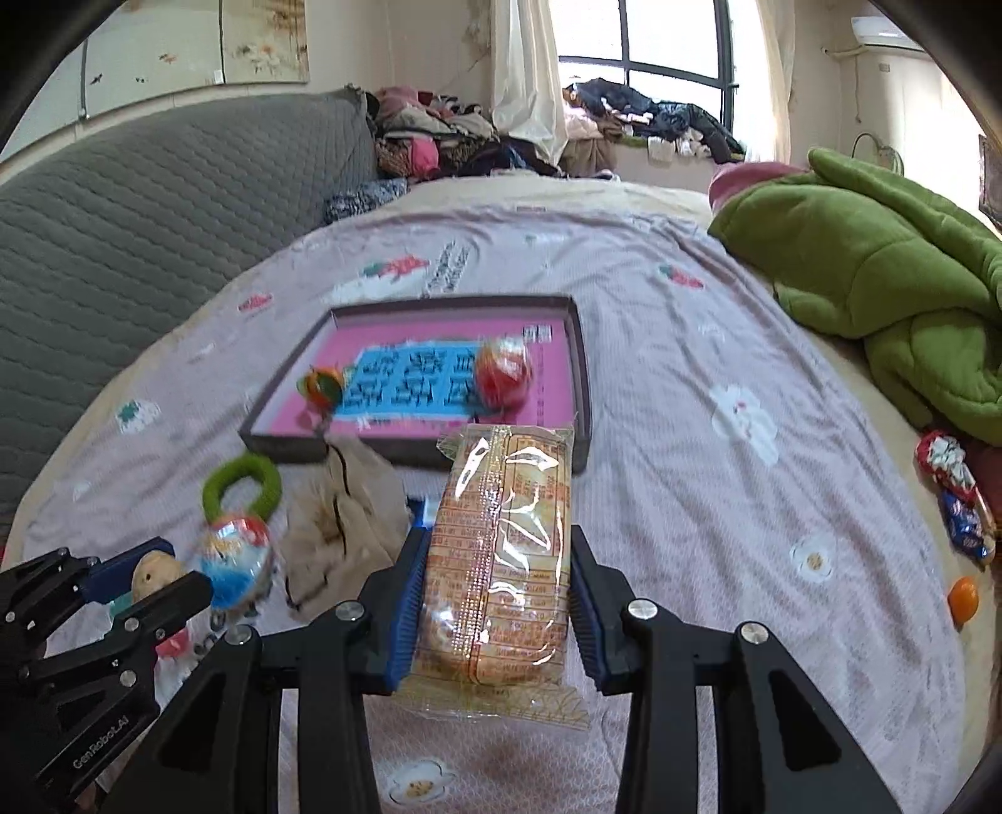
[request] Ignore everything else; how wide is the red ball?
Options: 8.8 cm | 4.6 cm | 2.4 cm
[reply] 4.6 cm
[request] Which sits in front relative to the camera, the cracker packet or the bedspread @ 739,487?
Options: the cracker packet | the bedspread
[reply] the cracker packet
